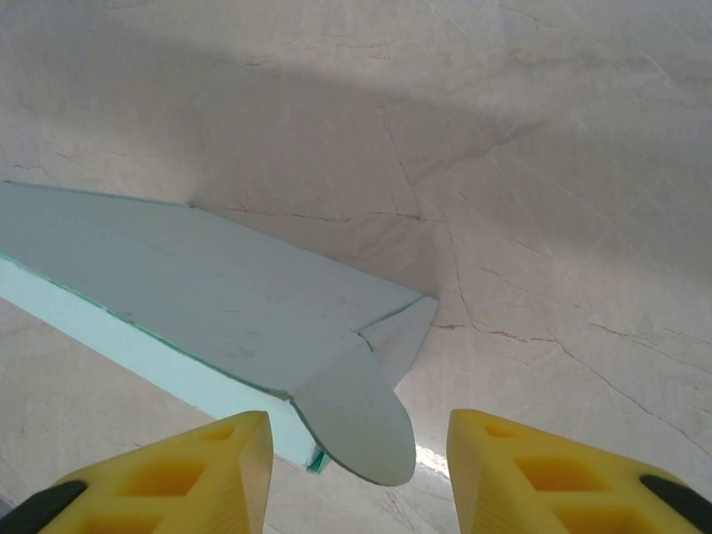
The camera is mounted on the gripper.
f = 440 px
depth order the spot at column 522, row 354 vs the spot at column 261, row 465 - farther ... spot at column 522, row 354
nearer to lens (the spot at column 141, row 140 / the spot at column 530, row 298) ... spot at column 530, row 298
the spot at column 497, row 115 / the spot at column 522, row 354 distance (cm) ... 10.9
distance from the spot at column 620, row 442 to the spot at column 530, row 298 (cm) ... 7.0
